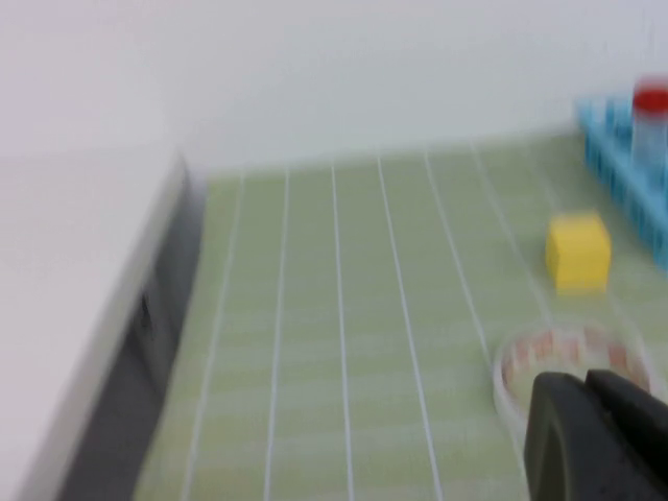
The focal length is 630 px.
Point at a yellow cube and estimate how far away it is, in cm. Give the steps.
Location: (576, 251)
Endpoints: (545, 257), (610, 250)
Span in the image = √((610 − 545)² + (257 − 250)²) = 65 px
Actual span ≈ 4.8 cm
Depth = focal length × actual span ÷ span in the image = 630 × 4.8 ÷ 65 = 46.5 cm
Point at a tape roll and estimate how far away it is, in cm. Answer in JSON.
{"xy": [568, 361], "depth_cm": 42.5}
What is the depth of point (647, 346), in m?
0.43
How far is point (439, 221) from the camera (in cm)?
58.8
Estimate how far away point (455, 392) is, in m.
0.41
